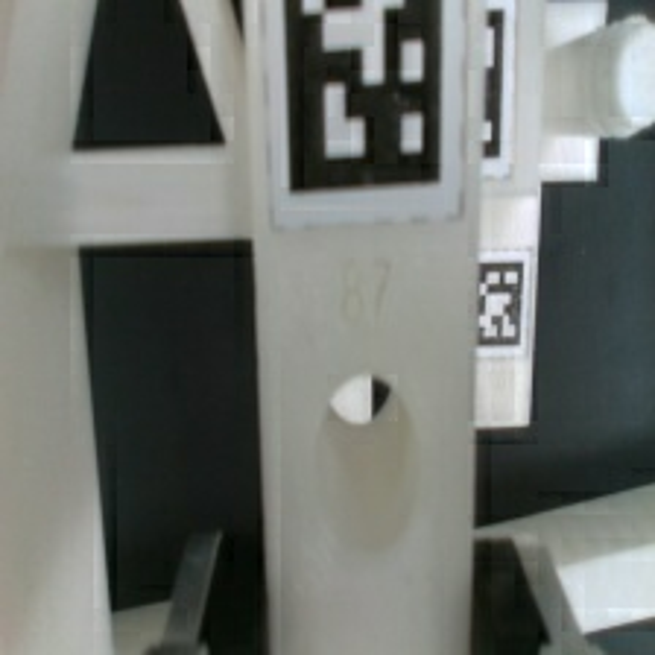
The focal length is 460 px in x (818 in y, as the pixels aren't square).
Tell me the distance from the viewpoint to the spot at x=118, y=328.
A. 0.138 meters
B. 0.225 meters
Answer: B
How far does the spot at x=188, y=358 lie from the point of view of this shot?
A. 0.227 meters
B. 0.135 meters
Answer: A
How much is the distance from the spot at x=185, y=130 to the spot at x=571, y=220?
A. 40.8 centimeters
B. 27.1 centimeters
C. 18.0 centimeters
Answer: C
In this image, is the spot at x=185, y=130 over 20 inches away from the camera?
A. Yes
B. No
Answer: B
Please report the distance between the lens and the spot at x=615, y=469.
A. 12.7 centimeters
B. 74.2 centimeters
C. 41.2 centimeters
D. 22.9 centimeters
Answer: D
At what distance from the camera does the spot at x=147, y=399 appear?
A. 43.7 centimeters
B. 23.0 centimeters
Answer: B
